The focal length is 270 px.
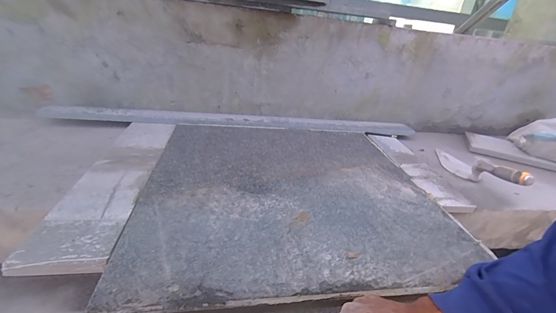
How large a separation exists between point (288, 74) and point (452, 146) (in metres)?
0.67

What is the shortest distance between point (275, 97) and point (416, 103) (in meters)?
0.52

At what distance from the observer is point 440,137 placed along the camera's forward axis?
105.8cm

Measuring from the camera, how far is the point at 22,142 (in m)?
0.69

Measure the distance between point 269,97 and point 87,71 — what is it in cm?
54.1

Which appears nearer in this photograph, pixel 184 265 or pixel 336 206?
pixel 184 265

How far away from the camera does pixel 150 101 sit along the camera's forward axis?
865mm

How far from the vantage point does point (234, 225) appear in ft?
1.50

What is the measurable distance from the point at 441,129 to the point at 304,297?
3.215 ft

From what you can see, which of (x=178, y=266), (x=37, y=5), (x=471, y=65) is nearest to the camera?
(x=178, y=266)

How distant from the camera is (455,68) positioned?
3.163ft

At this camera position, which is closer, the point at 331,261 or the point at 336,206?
the point at 331,261

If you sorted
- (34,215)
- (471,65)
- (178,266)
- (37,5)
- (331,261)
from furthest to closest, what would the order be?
1. (471,65)
2. (37,5)
3. (34,215)
4. (331,261)
5. (178,266)

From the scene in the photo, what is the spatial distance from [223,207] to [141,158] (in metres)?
0.27

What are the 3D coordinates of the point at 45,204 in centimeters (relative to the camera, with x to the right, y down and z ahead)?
(-42.9, 8.8, 50.1)

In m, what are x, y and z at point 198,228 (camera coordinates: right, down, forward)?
(-0.131, 0.118, 0.445)

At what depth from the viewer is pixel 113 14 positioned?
2.468 feet

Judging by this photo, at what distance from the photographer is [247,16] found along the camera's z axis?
79.9cm

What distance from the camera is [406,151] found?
83.3 centimetres

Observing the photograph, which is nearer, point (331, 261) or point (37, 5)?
point (331, 261)

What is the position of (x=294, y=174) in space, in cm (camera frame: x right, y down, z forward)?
(3.7, 4.1, 62.8)

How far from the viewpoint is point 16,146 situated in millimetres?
668

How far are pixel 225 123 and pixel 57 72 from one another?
49.8cm
